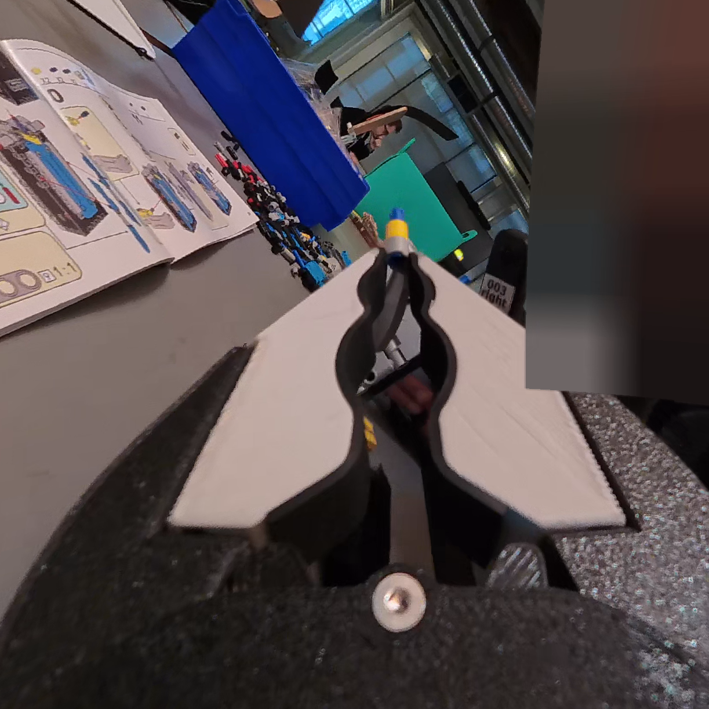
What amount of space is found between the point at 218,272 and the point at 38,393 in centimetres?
17.2

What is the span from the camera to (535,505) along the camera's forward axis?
6.6 cm

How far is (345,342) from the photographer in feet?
0.316

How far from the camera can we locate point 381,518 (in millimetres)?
299

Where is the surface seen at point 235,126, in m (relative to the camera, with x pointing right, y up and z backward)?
(-0.145, 0.288, -0.574)

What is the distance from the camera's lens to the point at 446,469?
0.073 meters

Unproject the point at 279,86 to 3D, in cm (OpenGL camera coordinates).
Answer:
(-8.8, 32.7, -54.5)

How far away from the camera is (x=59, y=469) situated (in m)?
0.144

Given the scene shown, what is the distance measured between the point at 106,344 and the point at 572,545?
17.4 cm

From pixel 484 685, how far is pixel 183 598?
0.116 ft

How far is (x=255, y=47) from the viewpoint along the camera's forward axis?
0.531 metres

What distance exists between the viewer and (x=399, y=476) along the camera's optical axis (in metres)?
0.381

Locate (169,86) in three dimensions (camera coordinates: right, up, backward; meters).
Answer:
(-0.182, 0.271, -0.463)

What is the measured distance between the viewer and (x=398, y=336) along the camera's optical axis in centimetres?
35.3

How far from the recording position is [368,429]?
1.222ft
